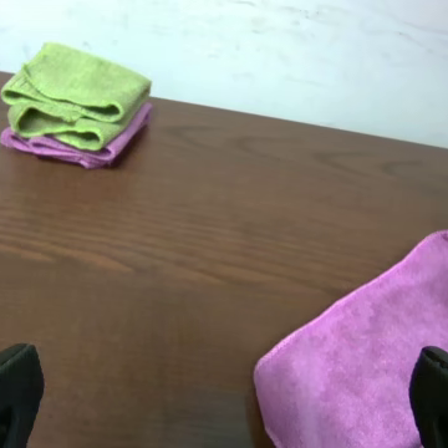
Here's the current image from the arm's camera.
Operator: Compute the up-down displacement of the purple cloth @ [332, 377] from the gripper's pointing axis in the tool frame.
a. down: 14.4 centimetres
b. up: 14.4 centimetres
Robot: a
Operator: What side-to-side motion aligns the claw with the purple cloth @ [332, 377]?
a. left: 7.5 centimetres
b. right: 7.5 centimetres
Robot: b
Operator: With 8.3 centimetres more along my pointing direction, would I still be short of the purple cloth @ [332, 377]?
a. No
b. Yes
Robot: b
